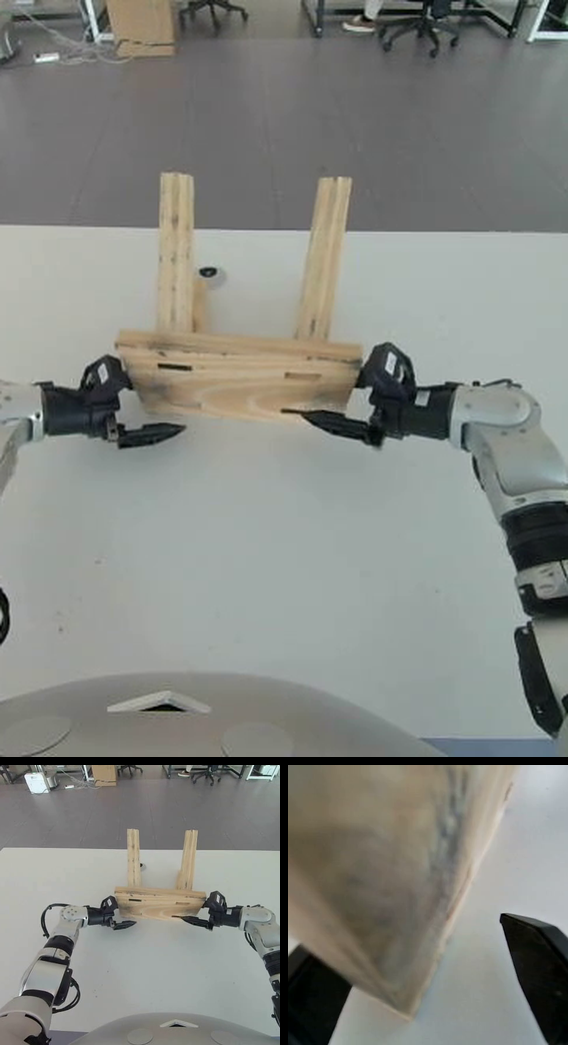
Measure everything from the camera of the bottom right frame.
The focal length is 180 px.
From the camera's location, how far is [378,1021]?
87 mm

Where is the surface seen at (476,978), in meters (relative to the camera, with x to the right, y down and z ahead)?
(0.028, 0.043, 0.102)

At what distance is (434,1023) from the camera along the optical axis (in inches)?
3.52

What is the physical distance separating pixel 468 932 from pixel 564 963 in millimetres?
64

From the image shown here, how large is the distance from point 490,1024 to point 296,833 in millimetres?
122

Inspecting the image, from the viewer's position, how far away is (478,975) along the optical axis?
0.10 metres

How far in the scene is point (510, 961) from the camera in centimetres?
10.5

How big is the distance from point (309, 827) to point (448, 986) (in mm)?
103

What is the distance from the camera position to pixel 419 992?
0.301ft

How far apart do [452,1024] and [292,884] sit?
3.93 inches

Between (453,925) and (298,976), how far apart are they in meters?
0.08

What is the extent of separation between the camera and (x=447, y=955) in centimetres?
10.6

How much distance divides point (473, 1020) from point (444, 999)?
0.057 ft

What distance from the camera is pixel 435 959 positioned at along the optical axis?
0.335ft

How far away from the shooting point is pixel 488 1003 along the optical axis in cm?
9.2

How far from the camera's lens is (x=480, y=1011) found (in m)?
0.09

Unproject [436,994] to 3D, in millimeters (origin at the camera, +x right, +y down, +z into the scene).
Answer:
(5, 51, 97)

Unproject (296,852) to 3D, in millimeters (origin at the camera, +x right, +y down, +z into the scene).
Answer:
(-52, -21, 70)
